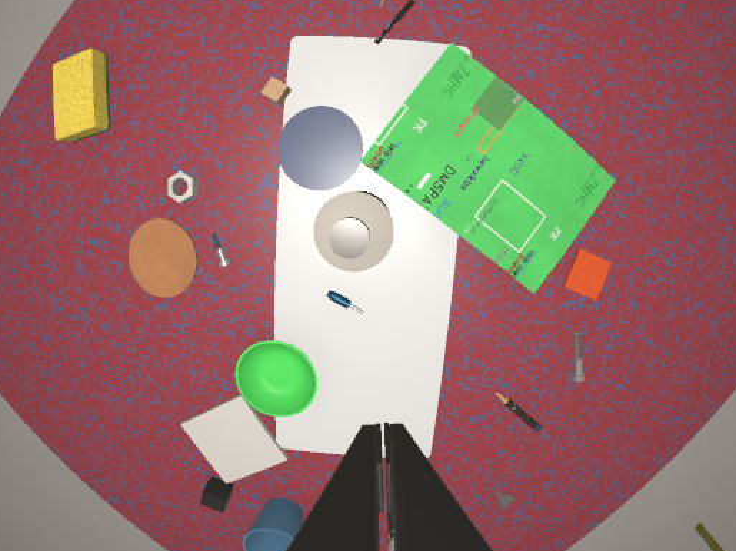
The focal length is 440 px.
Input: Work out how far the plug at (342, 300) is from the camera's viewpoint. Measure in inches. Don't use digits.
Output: Nineteen inches
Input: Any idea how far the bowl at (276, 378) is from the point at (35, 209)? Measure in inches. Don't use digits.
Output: Seventeen inches
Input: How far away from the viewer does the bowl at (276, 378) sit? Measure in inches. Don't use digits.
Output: Twenty inches
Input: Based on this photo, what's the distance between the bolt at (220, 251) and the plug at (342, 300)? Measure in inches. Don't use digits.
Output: Six inches
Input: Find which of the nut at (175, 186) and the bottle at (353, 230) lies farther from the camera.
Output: The nut
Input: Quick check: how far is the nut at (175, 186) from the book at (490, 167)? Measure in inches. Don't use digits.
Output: Fourteen inches
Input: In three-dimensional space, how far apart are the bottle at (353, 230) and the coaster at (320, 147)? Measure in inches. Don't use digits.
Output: Seven inches
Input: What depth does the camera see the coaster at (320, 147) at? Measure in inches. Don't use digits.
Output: Eighteen inches
